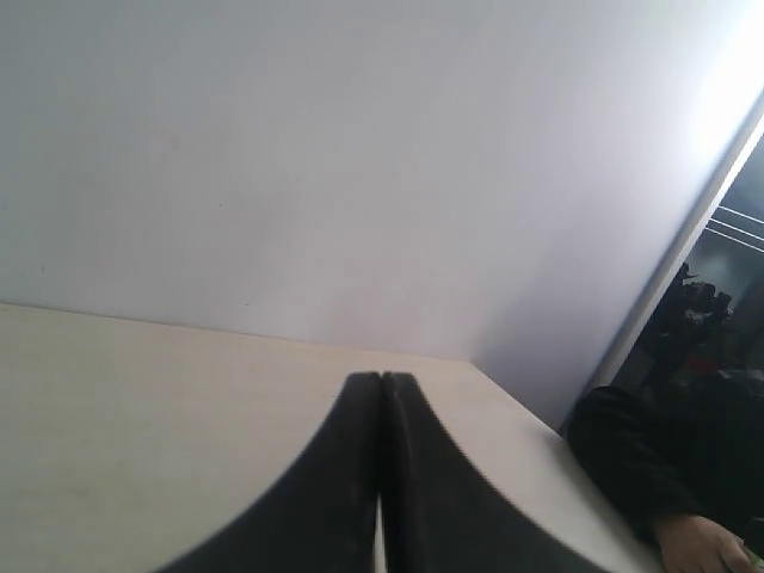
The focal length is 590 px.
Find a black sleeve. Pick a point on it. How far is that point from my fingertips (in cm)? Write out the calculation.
Where the fingertips would meet: at (388, 416), depth ~ 12.0 cm
Black sleeve: at (614, 435), depth ~ 84.9 cm
Ahead = object depth - fingertip depth = 84.9 - 12.0 = 72.9 cm
Right of the fingertips ~ 33.4 cm
Down from the fingertips ~ 21.9 cm
Distance = sqrt(ahead**2 + right**2 + down**2) = sqrt(72.9**2 + 33.4**2 + 21.9**2) = 83.1 cm
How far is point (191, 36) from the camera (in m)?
0.610
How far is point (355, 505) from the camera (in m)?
0.071
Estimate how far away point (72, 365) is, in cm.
56.5
